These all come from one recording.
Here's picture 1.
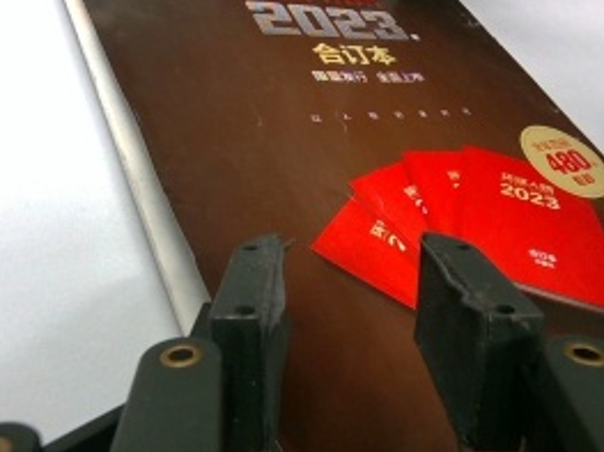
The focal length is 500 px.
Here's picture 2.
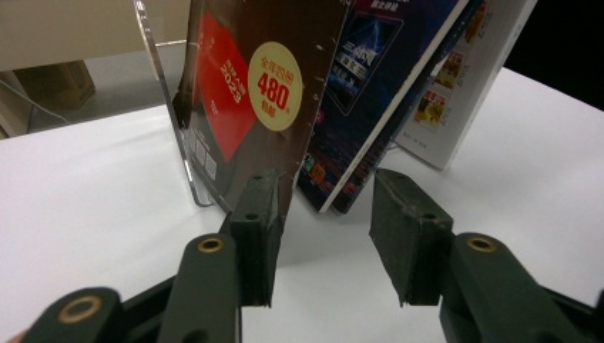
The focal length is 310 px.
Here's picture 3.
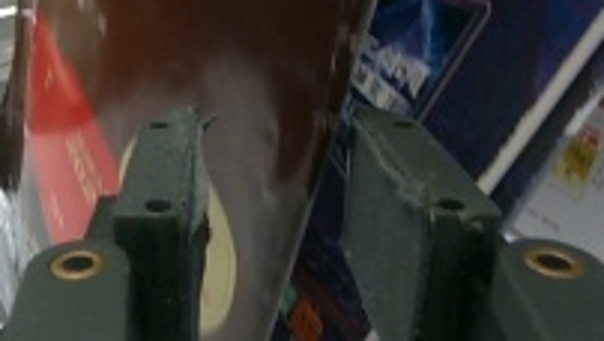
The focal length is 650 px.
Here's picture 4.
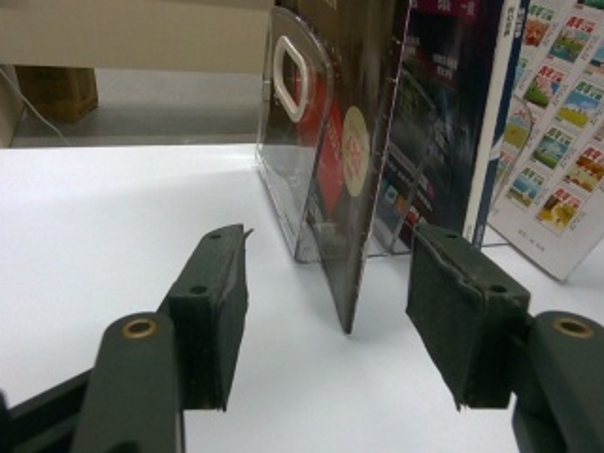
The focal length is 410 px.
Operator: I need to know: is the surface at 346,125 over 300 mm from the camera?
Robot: no
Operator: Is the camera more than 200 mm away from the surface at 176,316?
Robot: no
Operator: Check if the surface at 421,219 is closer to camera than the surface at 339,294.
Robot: no
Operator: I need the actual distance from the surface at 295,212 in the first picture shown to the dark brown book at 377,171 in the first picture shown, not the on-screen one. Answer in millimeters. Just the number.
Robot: 40
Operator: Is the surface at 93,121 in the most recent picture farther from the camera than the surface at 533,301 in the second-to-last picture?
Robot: yes
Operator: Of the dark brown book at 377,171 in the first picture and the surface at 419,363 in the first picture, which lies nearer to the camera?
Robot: surface at 419,363 in the first picture
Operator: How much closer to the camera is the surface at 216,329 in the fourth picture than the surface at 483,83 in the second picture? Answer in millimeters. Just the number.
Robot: 163
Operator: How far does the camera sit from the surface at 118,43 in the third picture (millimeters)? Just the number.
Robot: 165
